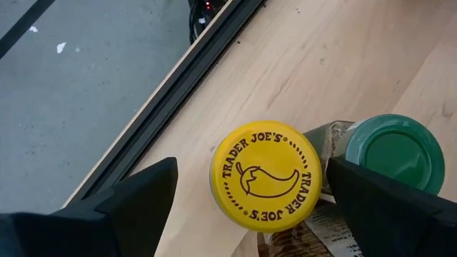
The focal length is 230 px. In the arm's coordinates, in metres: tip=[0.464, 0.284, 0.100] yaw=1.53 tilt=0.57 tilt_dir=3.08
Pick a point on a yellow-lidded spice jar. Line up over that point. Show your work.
Yellow-lidded spice jar: pixel (265, 175)
Spot straight below the gripper: (251, 171)
Gap right in the image: about 0.004 m
Gap up in the image: about -0.003 m
Image right, in the arm's axes = (cos(yaw), sin(yaw)) = (cos(1.53), sin(1.53)) = (0.041, 0.999)
Image up, in the arm's axes = (-sin(yaw), cos(yaw)) = (-0.999, 0.041)
Move = gap right * image right + gap up * image up = 0.004 * (0.041, 0.999) + (-0.003) * (-0.999, 0.041) = (0.003, 0.004) m
Goal = tip + move = (0.464, 0.284) + (0.003, 0.004) = (0.467, 0.288) m
Length of the move = sqrt(0.003^2 + 0.004^2) = 0.005 m
Lined up to begin with (within 0.02 m)? 0.005 < 0.02, so yes
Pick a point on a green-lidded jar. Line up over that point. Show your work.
Green-lidded jar: pixel (394, 149)
Spot straight below the gripper: (251, 171)
Gap right in the image: about 0.059 m
Gap up in the image: about 0.008 m
Image right, in the arm's axes = (cos(yaw), sin(yaw)) = (cos(1.53), sin(1.53)) = (0.041, 0.999)
Image up, in the arm's axes = (-sin(yaw), cos(yaw)) = (-0.999, 0.041)
Move = gap right * image right + gap up * image up = 0.059 * (0.041, 0.999) + 0.008 * (-0.999, 0.041) = (-0.006, 0.059) m
Goal = tip + move = (0.464, 0.284) + (-0.006, 0.059) = (0.458, 0.343) m
Length of the move = sqrt((-0.006)^2 + 0.059^2) = 0.059 m
Lined up to begin with (within 0.02 m)? 0.059 >= 0.02, so no
